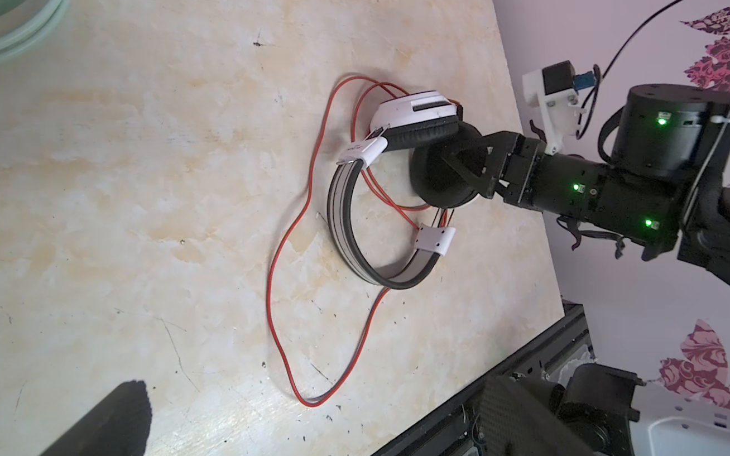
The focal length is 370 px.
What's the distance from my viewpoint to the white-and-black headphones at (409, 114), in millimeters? 407
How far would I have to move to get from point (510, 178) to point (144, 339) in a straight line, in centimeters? 36.2
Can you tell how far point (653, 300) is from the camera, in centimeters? 74.5
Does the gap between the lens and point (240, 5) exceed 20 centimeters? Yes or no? yes
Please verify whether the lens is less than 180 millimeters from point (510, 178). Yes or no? no
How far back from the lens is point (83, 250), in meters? 0.247
